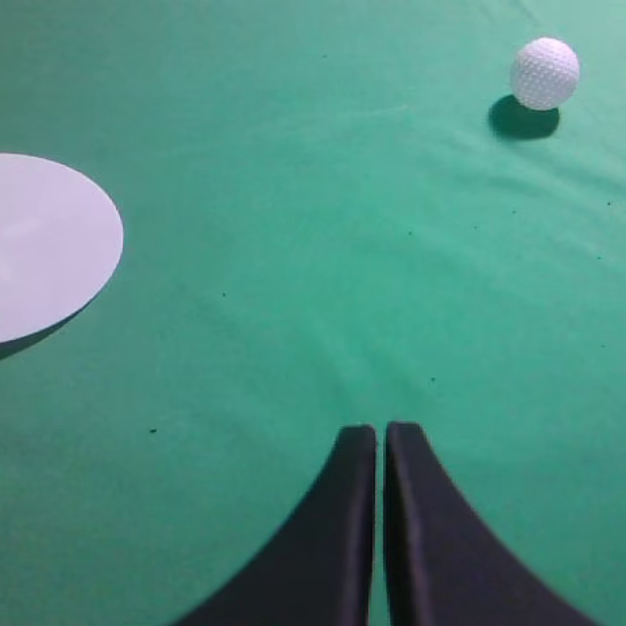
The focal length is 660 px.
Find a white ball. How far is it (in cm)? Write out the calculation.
Location: (544, 73)
Edge pixels: (545, 38), (545, 109)
Size in pixels = 109 − 38 = 71 px
True size ≈ 3.9 cm
Distance = focal length × true size ÷ size in pixels = 660 × 3.9 ÷ 71 = 36.3 cm
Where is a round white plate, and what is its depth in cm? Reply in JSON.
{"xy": [31, 232], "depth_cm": 31.9}
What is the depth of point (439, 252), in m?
0.334
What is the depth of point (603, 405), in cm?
28.8
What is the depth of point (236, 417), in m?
0.275
